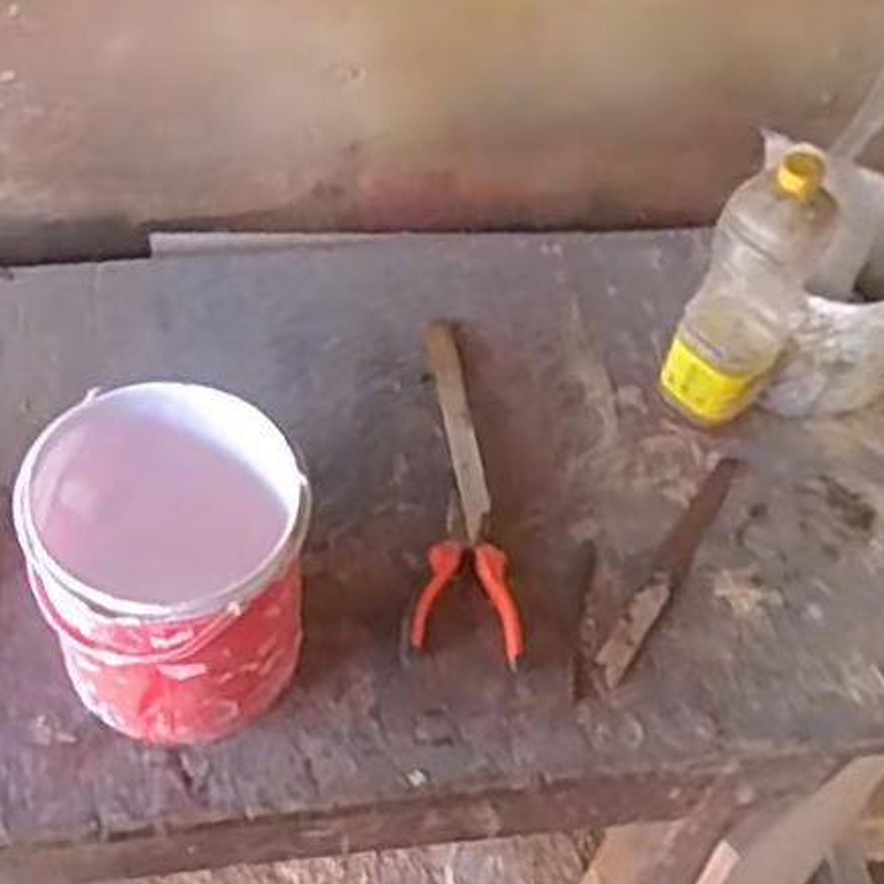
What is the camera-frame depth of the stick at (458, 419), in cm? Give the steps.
Edges: (439, 321), (481, 540)
Actual span across the line of sight: about 18.8 cm
Apparent span = sqrt((481 - 439)^2 + (540 - 321)^2) = 223 px
Focal length: about 1240 px
Depth = focal length * actual span / apparent span = 1240 * 18.8 / 223 = 104.5 cm
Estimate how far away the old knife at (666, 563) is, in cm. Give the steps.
Edges: (737, 460), (598, 687)
Actual span across the line of sight: about 21.3 cm
Apparent span = sqrt((737 - 598)^2 + (687 - 460)^2) = 266 px
Depth = focal length * actual span / apparent span = 1240 * 21.3 / 266 = 99.3 cm
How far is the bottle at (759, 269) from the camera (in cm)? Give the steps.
Edges: (808, 144), (697, 425)
Actual span across the line of sight: about 23.8 cm
Apparent span = sqrt((808 - 697)^2 + (425 - 144)^2) = 302 px
Depth = focal length * actual span / apparent span = 1240 * 23.8 / 302 = 97.7 cm
